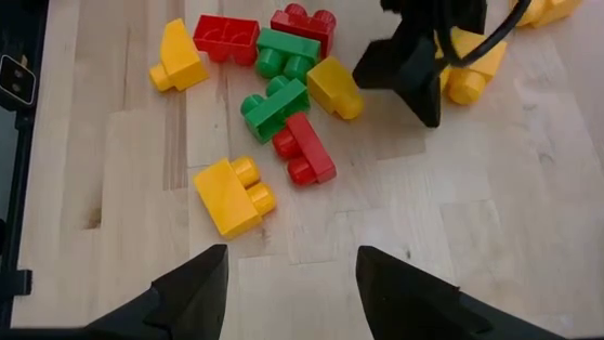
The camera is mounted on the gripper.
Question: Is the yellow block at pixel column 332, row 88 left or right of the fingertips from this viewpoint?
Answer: right

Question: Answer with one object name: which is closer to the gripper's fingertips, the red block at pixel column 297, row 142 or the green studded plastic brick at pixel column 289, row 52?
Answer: the red block

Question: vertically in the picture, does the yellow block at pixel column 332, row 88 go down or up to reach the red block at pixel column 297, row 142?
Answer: down

